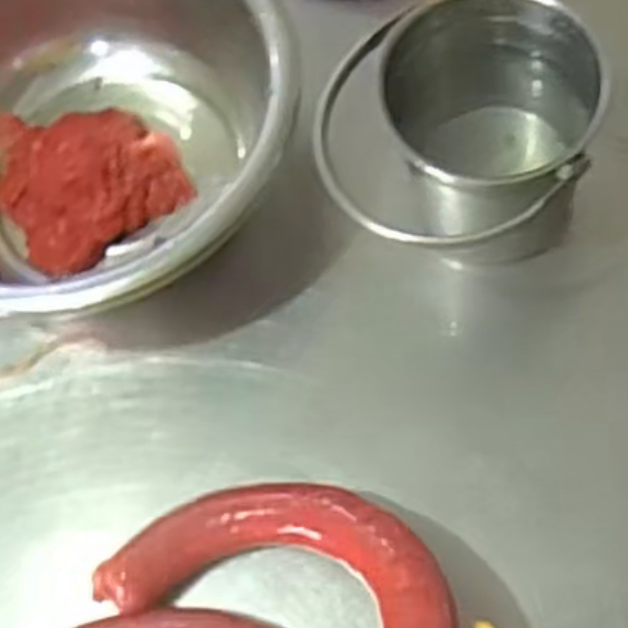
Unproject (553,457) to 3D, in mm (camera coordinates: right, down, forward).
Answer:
(157, 93, 618)

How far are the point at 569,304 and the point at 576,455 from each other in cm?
10.0

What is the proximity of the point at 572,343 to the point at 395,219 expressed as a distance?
0.150 metres

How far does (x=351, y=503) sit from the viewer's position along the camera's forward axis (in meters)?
0.563

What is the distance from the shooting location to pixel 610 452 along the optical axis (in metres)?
0.603

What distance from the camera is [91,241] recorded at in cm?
69.9

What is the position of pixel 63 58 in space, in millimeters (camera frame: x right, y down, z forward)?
(-167, -173, 689)

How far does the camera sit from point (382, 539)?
21.12 inches

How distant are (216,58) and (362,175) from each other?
0.457 ft

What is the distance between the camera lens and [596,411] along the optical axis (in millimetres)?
613

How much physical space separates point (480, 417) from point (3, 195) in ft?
1.209

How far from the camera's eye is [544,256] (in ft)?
2.110

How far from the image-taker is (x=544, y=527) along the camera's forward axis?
23.81 inches

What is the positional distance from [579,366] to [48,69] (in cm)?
41.1

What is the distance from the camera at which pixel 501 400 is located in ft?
2.098

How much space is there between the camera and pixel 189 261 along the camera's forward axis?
1.914 ft

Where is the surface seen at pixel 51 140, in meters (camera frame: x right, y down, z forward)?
(-0.180, -0.122, 0.709)

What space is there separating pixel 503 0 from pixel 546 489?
0.303 metres
